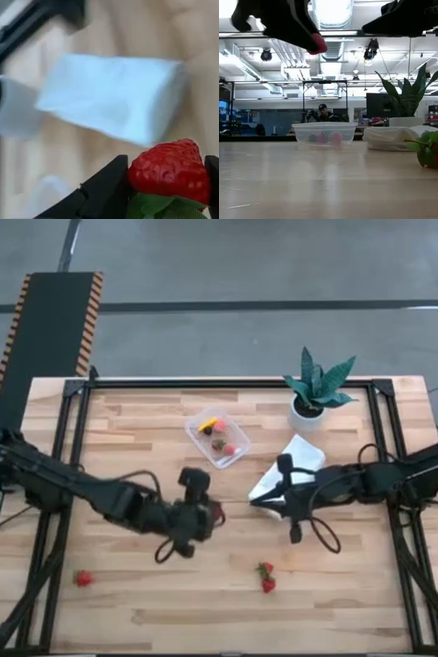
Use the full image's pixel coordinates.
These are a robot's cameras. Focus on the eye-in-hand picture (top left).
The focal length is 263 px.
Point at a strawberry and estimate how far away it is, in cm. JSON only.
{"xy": [171, 171], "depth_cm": 9.0}
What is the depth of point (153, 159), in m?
0.095
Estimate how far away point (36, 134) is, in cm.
45.3
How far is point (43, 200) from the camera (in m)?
0.392
